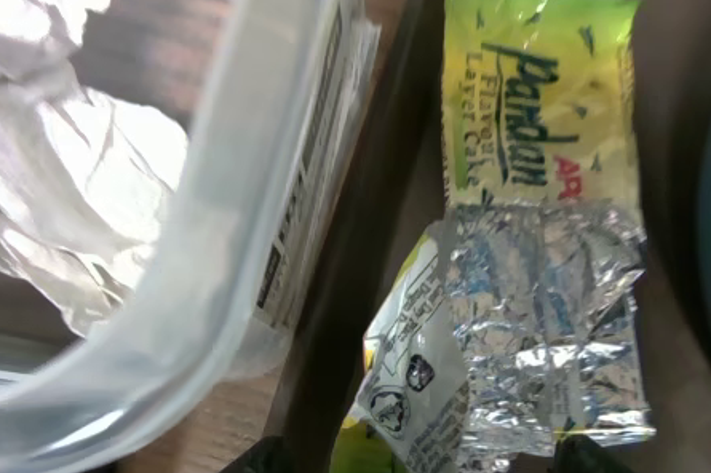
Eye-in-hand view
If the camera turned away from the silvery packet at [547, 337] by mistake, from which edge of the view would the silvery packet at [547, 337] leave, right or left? right
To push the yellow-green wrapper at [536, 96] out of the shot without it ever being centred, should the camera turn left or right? left
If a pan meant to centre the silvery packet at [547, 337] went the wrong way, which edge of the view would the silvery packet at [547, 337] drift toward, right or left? right
